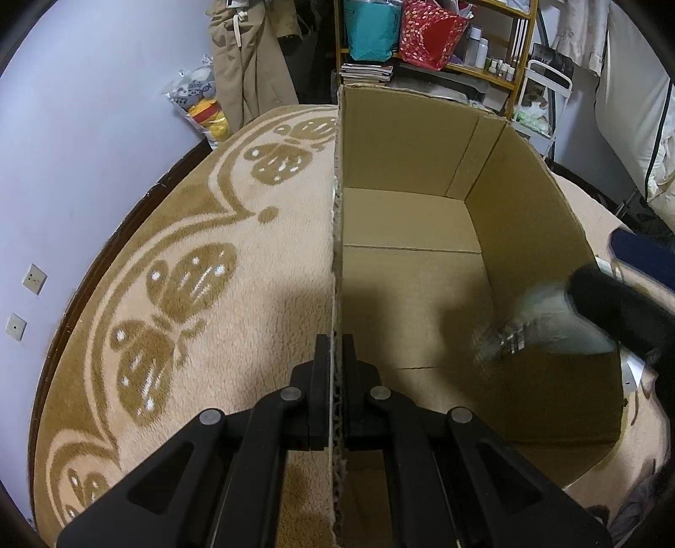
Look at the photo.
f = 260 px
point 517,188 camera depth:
157 mm
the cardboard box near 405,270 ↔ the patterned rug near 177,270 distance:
218 mm
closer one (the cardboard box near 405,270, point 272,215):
the cardboard box near 405,270
